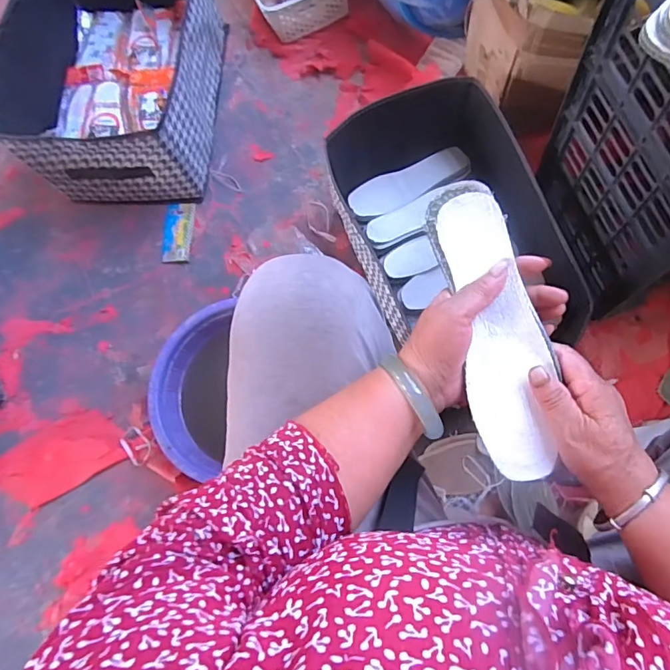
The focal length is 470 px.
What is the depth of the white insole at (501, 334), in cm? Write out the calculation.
Opposite edges: (470, 186), (537, 481)
Real size ~ 23.1 cm
Apparent size = sqrt((537 - 470)**2 + (481 - 186)**2) = 303 px
Depth = focal length * real size / apparent size = 470 * 23.1 / 303 = 35.8 cm
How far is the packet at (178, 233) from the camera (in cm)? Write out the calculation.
Opposite edges: (181, 204), (175, 263)
Real size ~ 11.7 cm
Apparent size = sqrt((181 - 175)**2 + (263 - 204)**2) = 59 px
Depth = focal length * real size / apparent size = 470 * 11.7 / 59 = 93.2 cm
